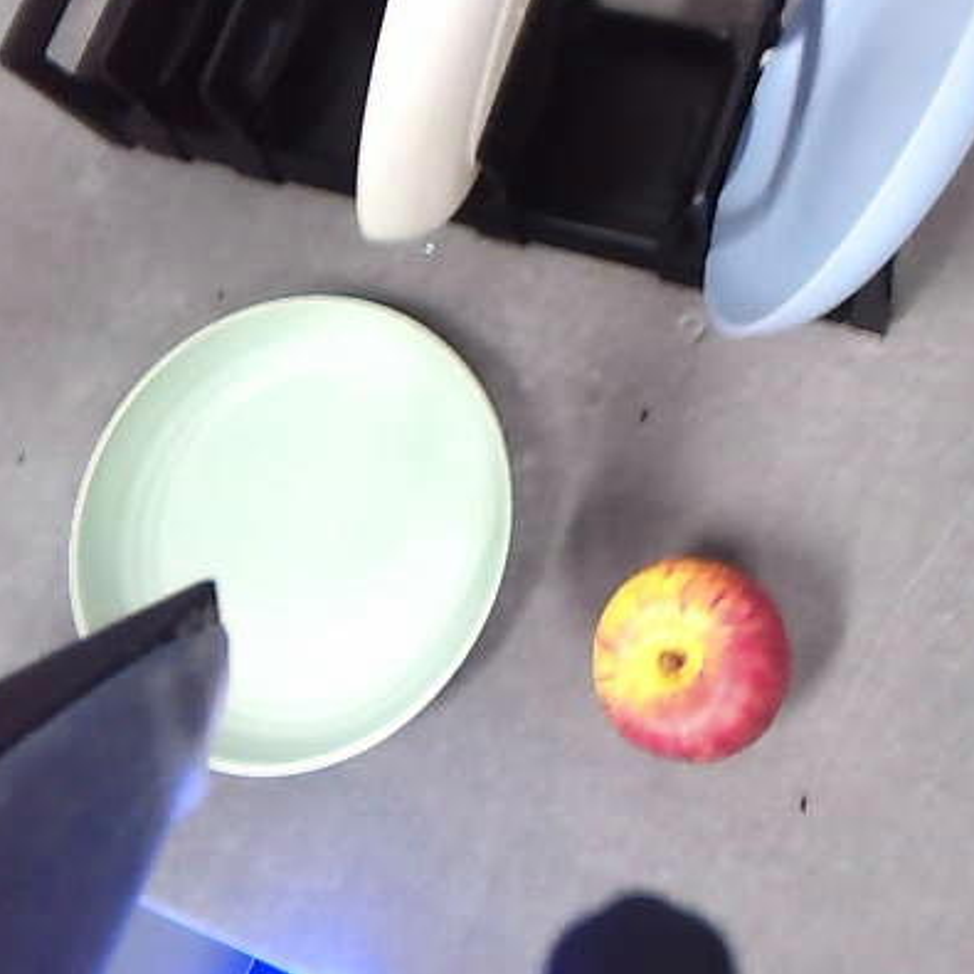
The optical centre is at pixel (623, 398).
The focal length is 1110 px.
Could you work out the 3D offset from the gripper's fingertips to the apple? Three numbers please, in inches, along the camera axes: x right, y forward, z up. (0.9, 9.7, -2.5)
